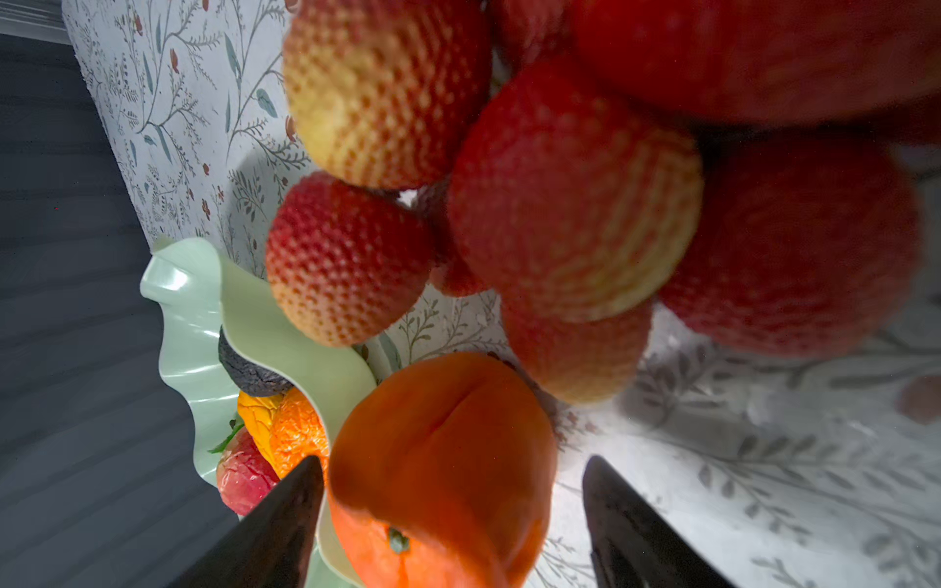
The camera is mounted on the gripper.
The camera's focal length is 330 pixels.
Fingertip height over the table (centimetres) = 4.5
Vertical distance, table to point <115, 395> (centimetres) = 8.5
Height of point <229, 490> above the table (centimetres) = 6.4
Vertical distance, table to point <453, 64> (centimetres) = 5.4
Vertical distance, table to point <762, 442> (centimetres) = 0.0
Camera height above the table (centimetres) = 10.0
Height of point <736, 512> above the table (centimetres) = 0.0
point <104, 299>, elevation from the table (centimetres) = 5.9
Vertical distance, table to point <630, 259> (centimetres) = 5.5
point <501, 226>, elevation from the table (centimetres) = 5.9
